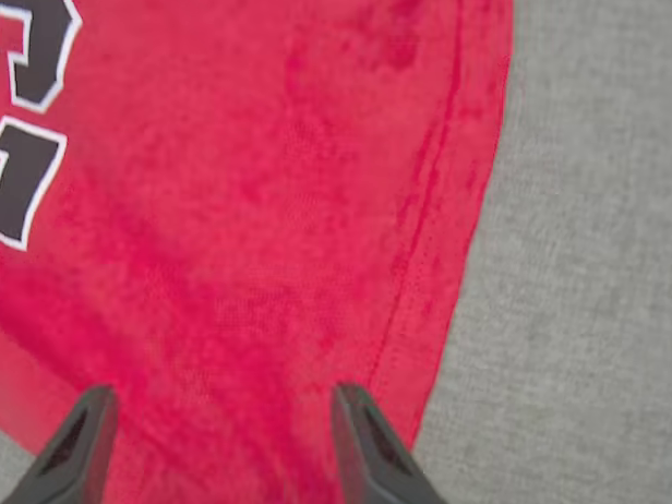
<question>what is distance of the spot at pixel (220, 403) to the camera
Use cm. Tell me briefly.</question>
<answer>The camera is 15.1 cm from the spot at pixel (220, 403).</answer>
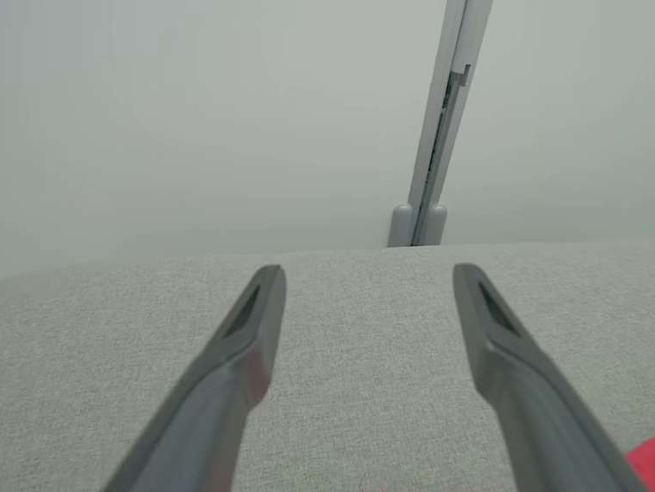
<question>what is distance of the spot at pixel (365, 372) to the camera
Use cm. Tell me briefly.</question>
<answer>The camera is 32.7 cm from the spot at pixel (365, 372).</answer>
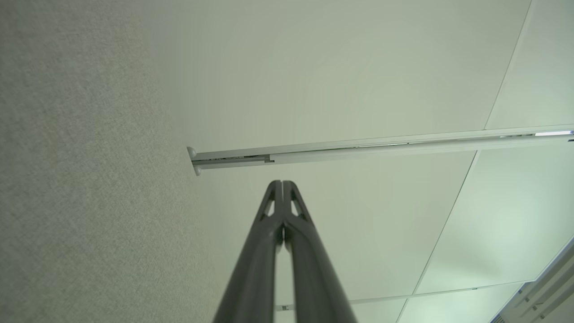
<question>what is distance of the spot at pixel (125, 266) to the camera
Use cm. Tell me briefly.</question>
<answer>The camera is 18.2 cm from the spot at pixel (125, 266).</answer>
